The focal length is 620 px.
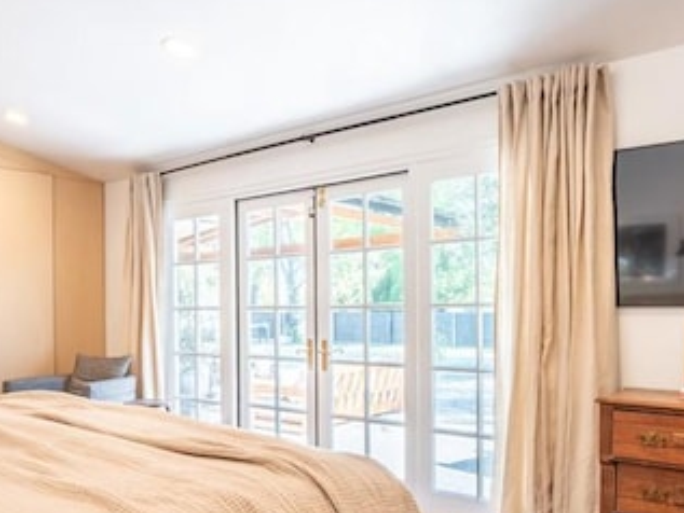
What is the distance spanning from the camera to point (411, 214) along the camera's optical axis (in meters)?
3.67

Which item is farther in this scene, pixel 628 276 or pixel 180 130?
pixel 180 130

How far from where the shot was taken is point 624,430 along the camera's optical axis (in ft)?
8.09

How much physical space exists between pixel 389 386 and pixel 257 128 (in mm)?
1919

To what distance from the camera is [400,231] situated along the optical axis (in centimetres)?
373

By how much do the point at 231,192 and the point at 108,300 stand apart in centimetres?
174

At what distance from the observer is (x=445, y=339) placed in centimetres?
350

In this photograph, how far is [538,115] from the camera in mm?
3132

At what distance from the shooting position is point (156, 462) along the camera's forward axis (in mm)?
1598

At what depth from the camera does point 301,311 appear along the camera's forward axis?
419cm

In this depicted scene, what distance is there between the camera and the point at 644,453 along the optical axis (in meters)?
2.41

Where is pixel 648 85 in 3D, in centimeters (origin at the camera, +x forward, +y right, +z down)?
(298, 141, -78)

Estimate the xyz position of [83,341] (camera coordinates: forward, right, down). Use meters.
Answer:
(5.29, -2.24, 0.75)

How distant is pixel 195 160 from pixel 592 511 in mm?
3607

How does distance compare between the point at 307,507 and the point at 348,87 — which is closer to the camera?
the point at 307,507

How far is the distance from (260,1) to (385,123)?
1.16 meters

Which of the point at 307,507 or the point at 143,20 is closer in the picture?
the point at 307,507

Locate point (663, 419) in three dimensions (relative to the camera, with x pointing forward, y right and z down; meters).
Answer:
(2.39, 1.25, 0.64)

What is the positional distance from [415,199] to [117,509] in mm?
2735

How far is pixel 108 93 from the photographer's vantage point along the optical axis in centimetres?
393

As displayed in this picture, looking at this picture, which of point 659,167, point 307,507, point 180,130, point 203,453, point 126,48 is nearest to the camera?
point 307,507

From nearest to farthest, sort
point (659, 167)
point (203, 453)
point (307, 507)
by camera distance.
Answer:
point (307, 507), point (203, 453), point (659, 167)

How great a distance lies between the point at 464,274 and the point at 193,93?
6.32ft
